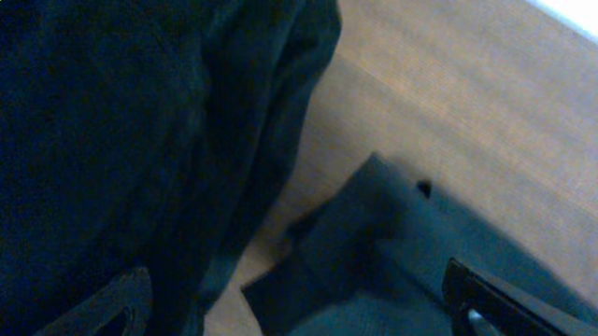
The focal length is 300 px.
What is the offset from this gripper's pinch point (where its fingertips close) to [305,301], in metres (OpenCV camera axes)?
(0.003, 0.026, 0.041)

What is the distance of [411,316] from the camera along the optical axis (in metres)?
0.142

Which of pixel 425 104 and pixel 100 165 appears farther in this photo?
pixel 425 104

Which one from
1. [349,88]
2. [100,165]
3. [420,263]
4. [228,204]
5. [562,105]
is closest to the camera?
[100,165]

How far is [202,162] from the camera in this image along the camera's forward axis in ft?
0.352

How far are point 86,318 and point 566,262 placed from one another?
229 millimetres

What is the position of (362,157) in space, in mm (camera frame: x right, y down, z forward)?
(34, -6, 168)

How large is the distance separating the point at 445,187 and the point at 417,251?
46 millimetres

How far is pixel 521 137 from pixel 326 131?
5.13 inches

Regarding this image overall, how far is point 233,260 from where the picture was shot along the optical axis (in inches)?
5.21

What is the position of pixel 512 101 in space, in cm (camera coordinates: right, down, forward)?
(14.2, -4.5, 20.0)

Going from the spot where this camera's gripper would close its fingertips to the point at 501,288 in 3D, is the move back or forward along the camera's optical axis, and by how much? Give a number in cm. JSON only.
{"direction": "back", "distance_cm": 2.3}

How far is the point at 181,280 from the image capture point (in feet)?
0.331

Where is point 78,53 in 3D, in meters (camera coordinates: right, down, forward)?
(-0.048, -0.025, 0.064)

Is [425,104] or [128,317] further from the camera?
[425,104]

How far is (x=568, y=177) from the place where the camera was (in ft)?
0.626

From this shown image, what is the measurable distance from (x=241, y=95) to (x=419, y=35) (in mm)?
145

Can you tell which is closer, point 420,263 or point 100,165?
point 100,165

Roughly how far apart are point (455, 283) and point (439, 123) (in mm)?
119

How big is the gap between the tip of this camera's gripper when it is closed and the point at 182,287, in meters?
0.039

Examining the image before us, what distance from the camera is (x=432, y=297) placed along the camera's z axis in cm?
14.4

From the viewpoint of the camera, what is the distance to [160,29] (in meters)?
0.076

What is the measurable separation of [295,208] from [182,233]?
0.209 feet

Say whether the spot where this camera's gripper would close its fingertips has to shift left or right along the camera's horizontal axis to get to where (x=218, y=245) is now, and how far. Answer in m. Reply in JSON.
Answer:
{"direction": "left", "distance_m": 0.030}

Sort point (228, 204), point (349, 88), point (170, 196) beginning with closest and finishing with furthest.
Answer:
point (170, 196)
point (228, 204)
point (349, 88)

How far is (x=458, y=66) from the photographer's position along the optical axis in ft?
0.657

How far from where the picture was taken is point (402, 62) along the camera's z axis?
0.632ft
